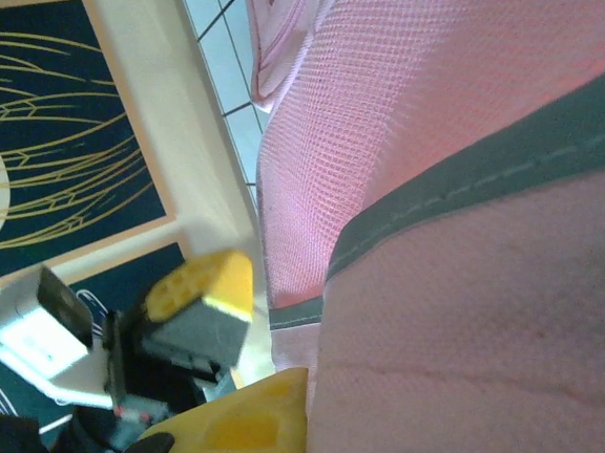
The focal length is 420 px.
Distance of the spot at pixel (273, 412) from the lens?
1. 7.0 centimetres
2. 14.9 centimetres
1
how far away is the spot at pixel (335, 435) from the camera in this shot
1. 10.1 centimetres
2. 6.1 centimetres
2
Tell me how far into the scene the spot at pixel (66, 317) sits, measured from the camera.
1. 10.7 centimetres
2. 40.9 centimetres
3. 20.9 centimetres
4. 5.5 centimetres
3
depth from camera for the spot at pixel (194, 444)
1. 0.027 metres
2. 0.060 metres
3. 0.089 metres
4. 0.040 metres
2
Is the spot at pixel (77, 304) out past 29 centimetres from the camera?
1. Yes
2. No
2
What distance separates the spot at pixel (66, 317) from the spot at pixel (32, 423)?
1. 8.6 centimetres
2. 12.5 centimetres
1
